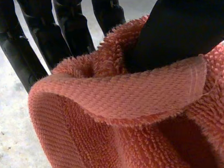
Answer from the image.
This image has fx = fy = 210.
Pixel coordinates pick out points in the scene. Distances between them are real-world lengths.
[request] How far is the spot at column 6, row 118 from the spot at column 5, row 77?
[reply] 0.205 meters.
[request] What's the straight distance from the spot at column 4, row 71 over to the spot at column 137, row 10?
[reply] 1.060 meters.
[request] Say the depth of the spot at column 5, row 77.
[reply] 0.882 meters.
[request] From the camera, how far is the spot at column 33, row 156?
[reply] 0.695 meters.
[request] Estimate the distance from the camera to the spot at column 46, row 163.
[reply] 0.694 meters.
